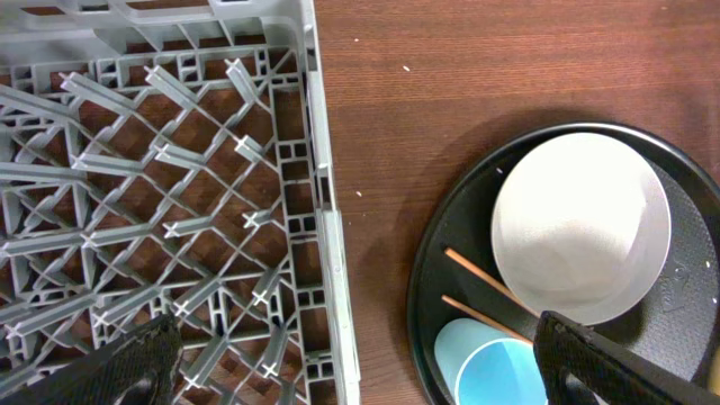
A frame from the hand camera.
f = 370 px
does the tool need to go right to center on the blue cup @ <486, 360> Yes.
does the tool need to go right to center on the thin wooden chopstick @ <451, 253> Yes.
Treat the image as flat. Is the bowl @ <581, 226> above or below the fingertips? The bowl @ <581, 226> appears above the fingertips in the image.
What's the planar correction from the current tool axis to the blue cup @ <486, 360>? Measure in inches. Move 4.4 inches right and 7.7 inches down.
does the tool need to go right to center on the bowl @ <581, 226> Yes.
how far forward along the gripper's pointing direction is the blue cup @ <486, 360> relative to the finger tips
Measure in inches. 6.3 inches forward.
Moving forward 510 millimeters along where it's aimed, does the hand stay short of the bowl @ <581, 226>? No.
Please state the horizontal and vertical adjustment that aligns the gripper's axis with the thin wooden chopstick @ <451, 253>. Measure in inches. Shift 3.4 inches right and 5.0 inches down.
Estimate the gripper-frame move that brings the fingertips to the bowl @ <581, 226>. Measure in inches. Move 8.8 inches right, 4.4 inches down and 9.9 inches forward.
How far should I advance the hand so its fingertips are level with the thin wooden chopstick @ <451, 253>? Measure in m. Close to 0.225 meters.
